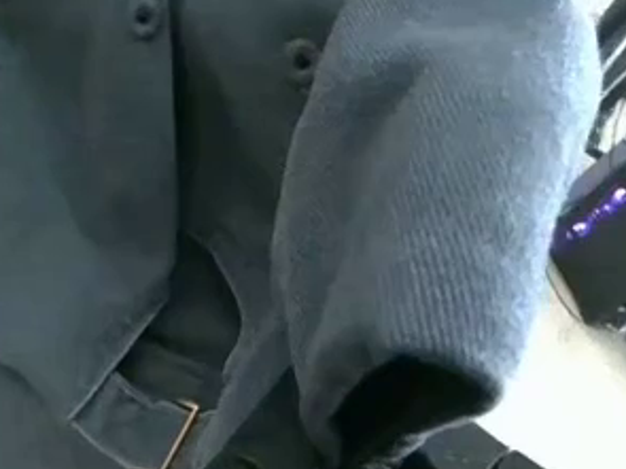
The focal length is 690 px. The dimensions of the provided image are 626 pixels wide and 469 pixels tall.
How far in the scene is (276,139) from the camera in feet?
0.445

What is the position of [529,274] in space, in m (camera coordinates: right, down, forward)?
(0.022, 0.004, 0.070)

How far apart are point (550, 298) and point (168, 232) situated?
2.902 m

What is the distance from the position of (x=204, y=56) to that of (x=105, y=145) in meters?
0.028

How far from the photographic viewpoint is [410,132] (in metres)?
0.077

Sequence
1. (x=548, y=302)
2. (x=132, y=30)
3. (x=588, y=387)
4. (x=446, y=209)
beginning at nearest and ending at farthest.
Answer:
(x=446, y=209), (x=132, y=30), (x=588, y=387), (x=548, y=302)

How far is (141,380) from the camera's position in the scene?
0.146 m

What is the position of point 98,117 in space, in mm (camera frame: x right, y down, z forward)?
(-45, -24, 144)

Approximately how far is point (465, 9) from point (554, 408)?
8.167 feet

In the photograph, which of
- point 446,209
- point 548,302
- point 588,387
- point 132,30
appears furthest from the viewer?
point 548,302

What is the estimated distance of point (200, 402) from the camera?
143mm

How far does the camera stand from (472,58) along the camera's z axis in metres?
0.078

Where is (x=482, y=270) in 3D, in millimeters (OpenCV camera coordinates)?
(17, 4, 68)

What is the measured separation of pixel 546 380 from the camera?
243.1cm

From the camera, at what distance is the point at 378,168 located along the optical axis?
0.257ft

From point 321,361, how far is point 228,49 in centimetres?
8.0

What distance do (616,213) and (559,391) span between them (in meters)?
0.880

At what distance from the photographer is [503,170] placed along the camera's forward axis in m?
0.071

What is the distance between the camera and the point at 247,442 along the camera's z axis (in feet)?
0.248

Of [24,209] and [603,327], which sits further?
[603,327]

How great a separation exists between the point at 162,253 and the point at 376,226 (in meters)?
0.080

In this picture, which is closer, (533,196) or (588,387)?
(533,196)
